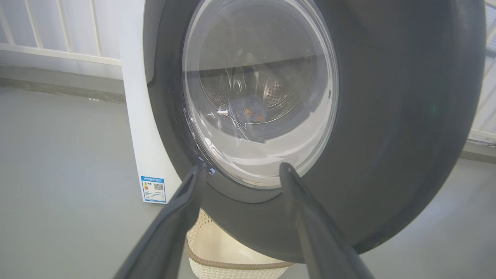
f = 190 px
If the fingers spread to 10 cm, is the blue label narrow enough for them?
yes
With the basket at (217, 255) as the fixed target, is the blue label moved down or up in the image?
down
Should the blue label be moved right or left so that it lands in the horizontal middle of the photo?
right
